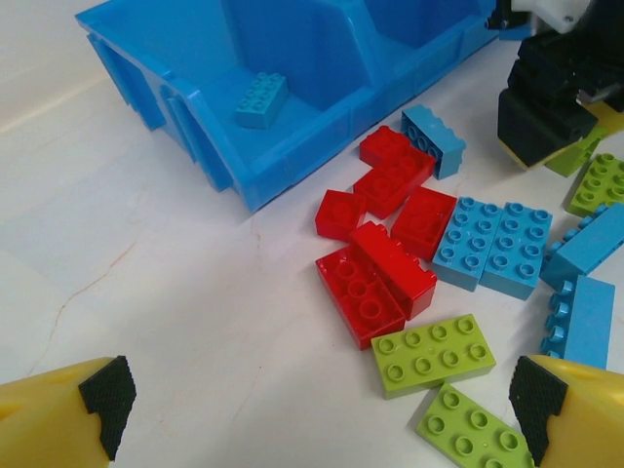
When the lime green brick at (419,358) is dragged toward the photo's centre, which side of it leads, left or right?
Answer:
left
Suppose a straight sweep across the picture passes the small light blue brick at (517,253) and then the lime green brick at (419,358). Does it end on the right or left side?
Answer:
left
If one arm comes in from the left edge of the photo and another from the right, which arm is nearer to the small light blue brick at (517,253), right or left?
Answer:
right
